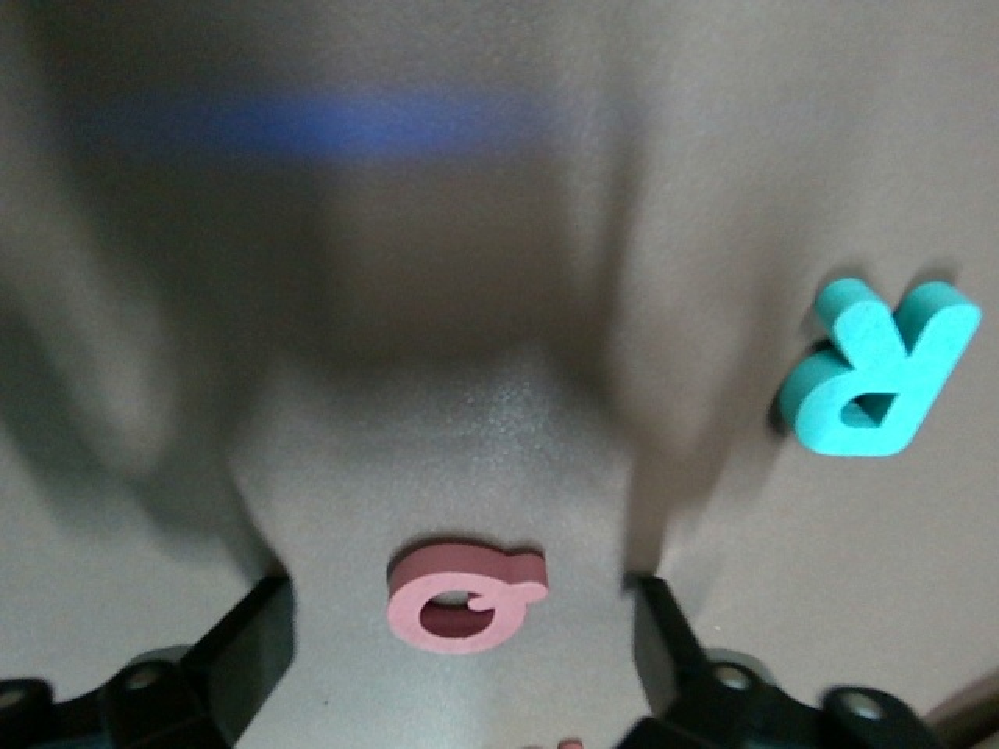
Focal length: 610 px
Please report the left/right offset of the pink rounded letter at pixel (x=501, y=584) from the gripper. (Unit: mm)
right: 10
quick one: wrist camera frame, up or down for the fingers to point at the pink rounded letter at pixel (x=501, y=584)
up
